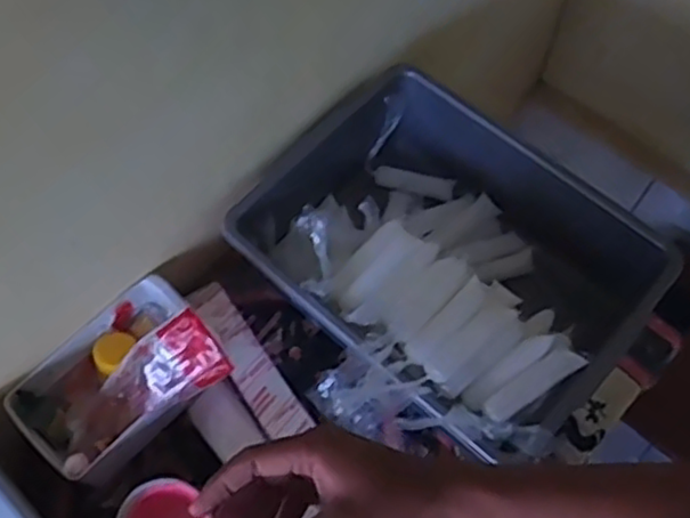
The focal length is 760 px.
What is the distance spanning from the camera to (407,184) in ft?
3.025

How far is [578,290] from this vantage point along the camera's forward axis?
0.879m

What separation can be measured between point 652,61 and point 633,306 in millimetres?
605

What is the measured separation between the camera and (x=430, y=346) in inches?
27.98

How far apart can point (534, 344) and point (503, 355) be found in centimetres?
3.3

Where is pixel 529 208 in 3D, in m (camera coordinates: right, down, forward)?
(0.209, -0.058, 0.865)

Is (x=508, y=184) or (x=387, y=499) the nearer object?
(x=387, y=499)

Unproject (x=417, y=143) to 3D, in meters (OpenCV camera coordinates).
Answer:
(0.088, -0.141, 0.922)

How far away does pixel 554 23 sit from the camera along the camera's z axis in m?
1.291

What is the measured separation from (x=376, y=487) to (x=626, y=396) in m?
0.469

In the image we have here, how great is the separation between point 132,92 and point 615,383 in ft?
1.901

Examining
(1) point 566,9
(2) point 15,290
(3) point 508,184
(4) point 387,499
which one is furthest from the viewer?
(1) point 566,9

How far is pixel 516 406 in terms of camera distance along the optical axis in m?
0.712

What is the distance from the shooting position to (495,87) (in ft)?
4.466

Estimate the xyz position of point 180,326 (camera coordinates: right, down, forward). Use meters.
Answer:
(-0.150, 0.062, 0.688)

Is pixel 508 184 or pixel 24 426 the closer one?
pixel 24 426

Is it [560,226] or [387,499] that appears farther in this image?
[560,226]

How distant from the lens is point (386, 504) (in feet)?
1.463

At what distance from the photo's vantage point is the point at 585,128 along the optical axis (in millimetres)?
1403

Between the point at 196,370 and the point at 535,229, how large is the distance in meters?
0.425

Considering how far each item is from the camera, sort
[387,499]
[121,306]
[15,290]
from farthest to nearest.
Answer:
1. [121,306]
2. [15,290]
3. [387,499]

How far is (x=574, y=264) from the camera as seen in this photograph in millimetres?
866

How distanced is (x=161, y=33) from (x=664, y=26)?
91.3 centimetres
